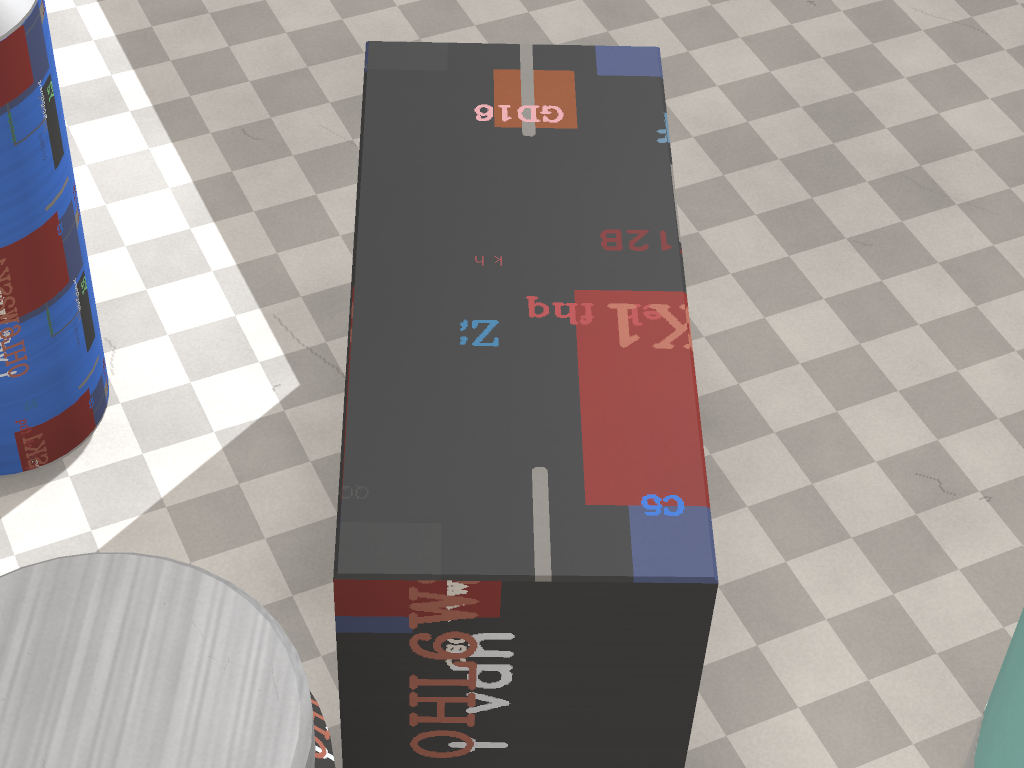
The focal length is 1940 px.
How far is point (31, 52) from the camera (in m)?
0.406
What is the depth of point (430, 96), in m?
0.442
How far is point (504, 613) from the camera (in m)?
0.355
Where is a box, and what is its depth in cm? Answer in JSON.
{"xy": [519, 419], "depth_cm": 37.4}
